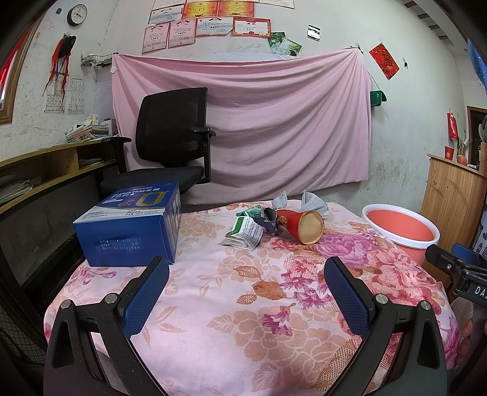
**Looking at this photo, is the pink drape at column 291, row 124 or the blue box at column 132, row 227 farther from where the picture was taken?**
The pink drape

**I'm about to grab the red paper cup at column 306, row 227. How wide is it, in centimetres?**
Roughly 4.2 centimetres

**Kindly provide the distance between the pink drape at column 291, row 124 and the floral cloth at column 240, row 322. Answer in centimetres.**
Roughly 120.1 centimetres

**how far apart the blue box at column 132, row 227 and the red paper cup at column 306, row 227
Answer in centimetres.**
Roughly 24.1 centimetres

